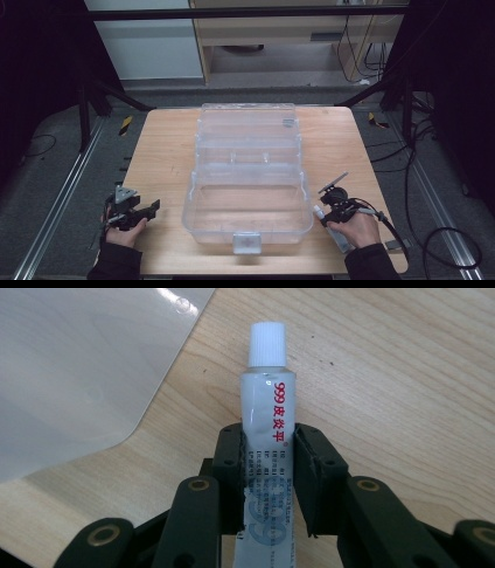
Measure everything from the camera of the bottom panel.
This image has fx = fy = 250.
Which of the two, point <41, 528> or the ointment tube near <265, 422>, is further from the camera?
point <41, 528>
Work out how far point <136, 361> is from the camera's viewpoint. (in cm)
12.5
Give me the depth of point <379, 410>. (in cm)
12.1
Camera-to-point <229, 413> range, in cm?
12.6
